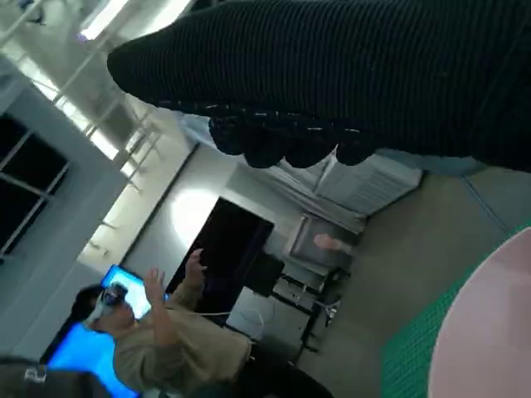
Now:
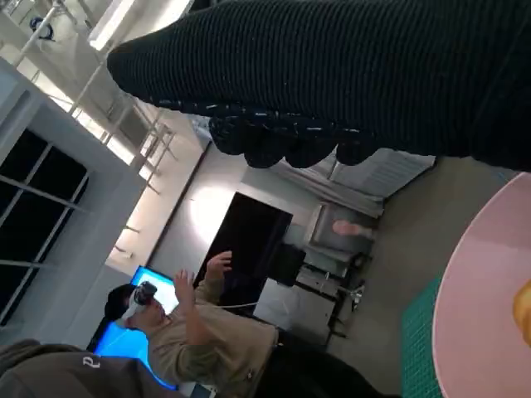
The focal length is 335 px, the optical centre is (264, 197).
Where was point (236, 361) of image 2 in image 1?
[204, 371]
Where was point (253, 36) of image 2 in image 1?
moved
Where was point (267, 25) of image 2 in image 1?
moved
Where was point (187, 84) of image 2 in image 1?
on the gripper
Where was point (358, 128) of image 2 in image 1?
on the gripper
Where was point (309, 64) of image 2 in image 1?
moved
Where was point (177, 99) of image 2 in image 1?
on the gripper
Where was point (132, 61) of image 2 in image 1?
on the gripper
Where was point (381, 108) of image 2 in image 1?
on the gripper
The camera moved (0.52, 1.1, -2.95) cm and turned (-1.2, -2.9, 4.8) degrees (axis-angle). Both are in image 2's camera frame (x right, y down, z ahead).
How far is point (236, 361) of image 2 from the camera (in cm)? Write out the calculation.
Same point in image 1: (204, 371)
Lens distortion: small
Without the rotation = (204, 371) rotated by (1.2, 2.9, -4.8) degrees = (236, 365)
Parallax in y = 365 - 361 = 4 px, too small to triangulate
Depth by eye ~ 114.8 cm
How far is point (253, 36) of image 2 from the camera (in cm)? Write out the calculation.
Same point in image 1: it moved, so can't triangulate
Depth by eye ~ 7.3 cm
